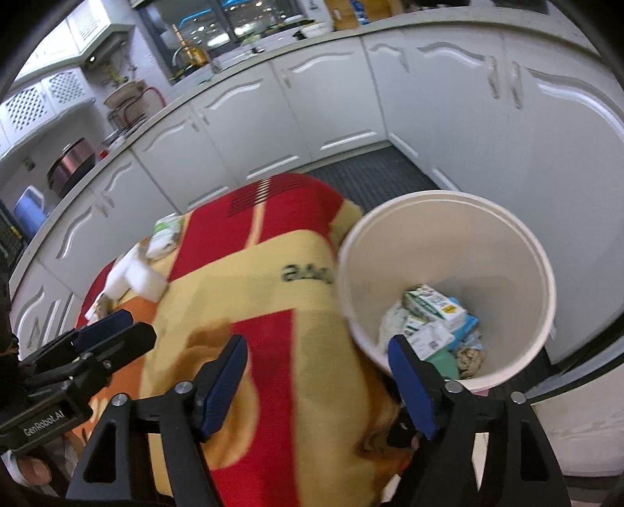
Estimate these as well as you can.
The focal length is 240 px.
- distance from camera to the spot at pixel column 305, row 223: 0.24m
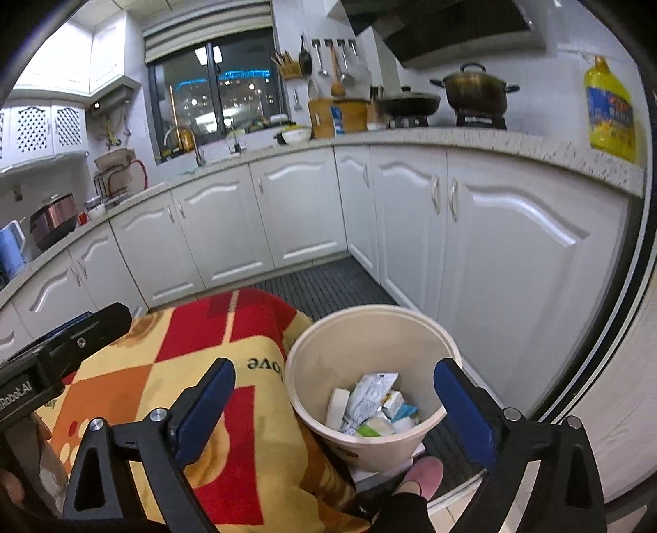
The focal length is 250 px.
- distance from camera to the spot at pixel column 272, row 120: 1.51m
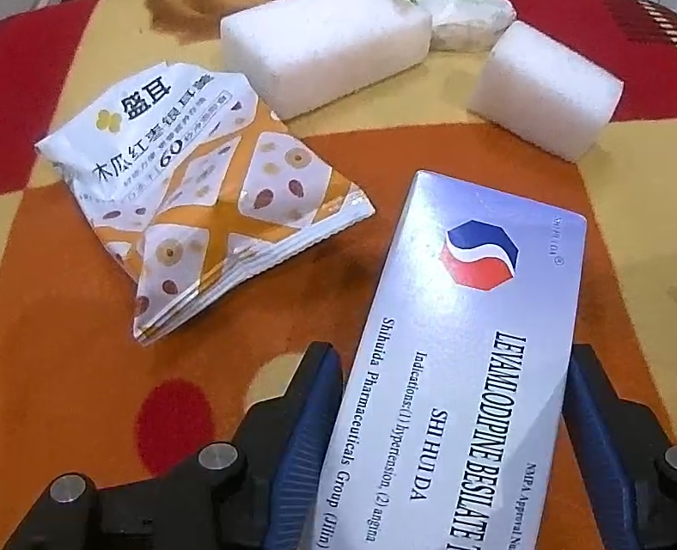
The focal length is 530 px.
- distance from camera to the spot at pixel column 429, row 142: 0.22m
